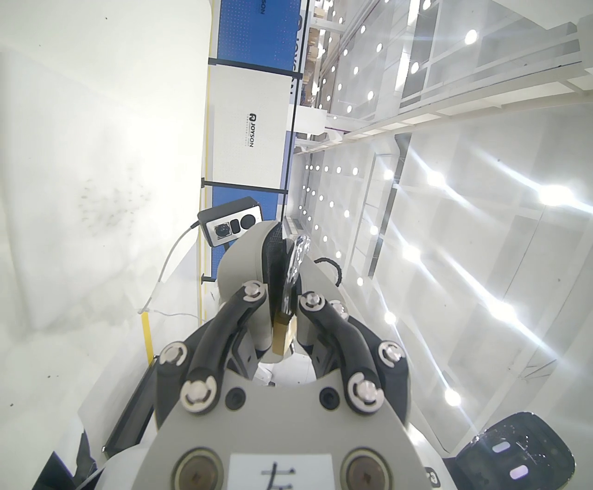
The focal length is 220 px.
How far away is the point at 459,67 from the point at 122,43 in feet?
26.007

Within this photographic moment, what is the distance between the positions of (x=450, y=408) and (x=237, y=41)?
887.4cm

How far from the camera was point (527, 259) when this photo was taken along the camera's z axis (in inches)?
171.90

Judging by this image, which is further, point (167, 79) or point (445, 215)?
point (445, 215)

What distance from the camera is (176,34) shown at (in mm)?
334

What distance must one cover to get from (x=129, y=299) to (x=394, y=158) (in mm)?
8703

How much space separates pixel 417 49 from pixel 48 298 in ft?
31.248

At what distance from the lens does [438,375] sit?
595.2 cm

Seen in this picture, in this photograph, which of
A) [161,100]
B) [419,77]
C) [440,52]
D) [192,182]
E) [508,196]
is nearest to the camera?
[161,100]

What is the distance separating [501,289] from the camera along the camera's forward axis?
478.6cm

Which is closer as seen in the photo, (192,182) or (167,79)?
(167,79)

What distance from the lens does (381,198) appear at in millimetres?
7984

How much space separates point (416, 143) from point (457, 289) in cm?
449.8

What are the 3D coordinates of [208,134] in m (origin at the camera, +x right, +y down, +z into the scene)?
(-0.977, -1.334, 2.648)

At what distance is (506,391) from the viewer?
14.624 feet

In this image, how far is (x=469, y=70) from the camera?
16.186 feet

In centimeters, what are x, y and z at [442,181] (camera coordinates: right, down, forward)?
(430.4, -176.9, 601.8)

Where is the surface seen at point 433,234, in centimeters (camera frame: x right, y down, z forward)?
(421.1, -29.3, 631.5)

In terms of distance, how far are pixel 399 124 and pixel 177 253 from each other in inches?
318.82

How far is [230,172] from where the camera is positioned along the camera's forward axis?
2.851 metres

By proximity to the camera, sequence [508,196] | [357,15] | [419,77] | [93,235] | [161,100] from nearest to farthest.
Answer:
[93,235] → [161,100] → [508,196] → [419,77] → [357,15]

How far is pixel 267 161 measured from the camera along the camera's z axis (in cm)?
282.9

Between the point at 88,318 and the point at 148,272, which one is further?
the point at 148,272
